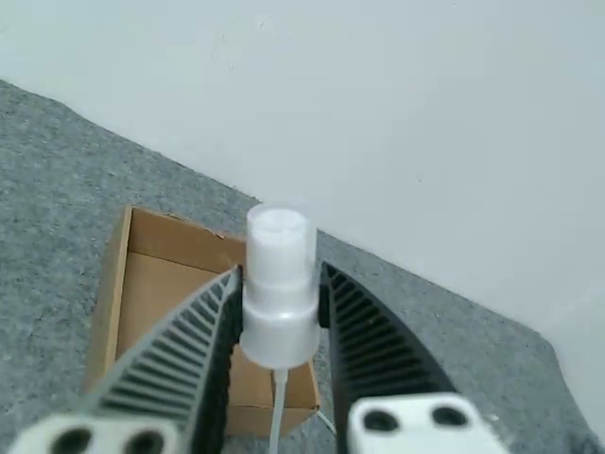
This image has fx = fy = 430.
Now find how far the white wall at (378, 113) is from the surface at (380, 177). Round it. ~0.09 m
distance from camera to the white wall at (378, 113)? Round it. It's 0.44 m away.
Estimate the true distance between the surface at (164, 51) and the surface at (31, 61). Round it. roughly 0.12 m
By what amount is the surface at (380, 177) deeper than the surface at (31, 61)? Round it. Just about 0.10 m.
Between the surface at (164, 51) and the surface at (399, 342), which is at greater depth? That would be the surface at (164, 51).
